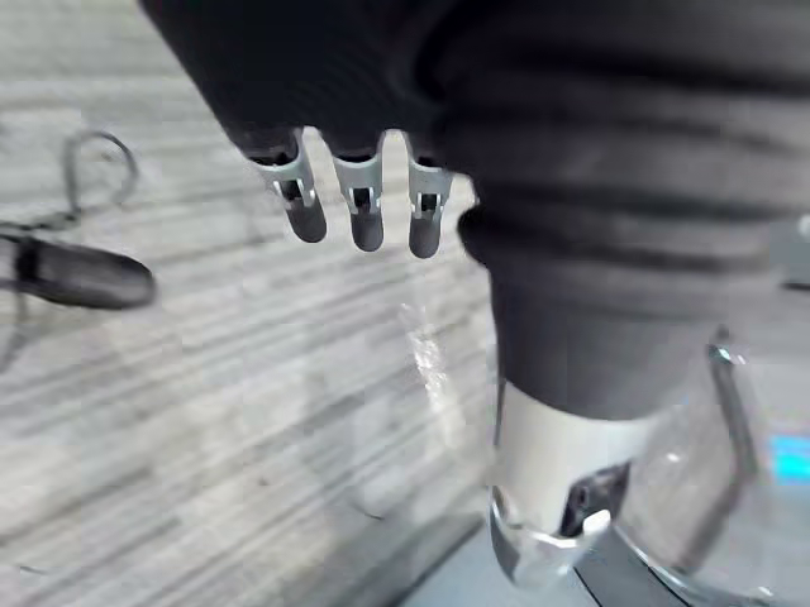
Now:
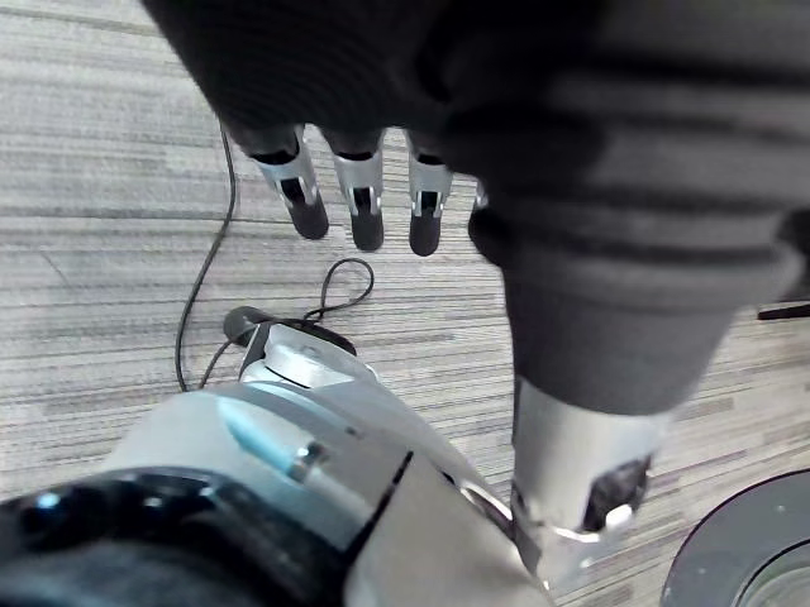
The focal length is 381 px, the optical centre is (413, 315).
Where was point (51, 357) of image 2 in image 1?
out of view
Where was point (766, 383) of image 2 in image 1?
hidden
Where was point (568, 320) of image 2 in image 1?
on the gripper
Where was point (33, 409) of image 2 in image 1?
out of view
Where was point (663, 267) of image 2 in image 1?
on the gripper
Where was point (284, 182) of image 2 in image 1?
on the gripper
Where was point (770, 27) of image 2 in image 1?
on the gripper
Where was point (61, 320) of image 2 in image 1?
out of view
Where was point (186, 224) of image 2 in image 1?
out of view
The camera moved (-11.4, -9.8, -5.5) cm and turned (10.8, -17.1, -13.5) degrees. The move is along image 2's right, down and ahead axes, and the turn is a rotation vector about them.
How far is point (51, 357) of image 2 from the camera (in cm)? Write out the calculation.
In image 1: out of view, so can't triangulate
Estimated depth: about 47.1 cm
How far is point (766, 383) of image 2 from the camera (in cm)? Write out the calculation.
In image 1: hidden, so can't triangulate
Estimated depth: about 88.1 cm
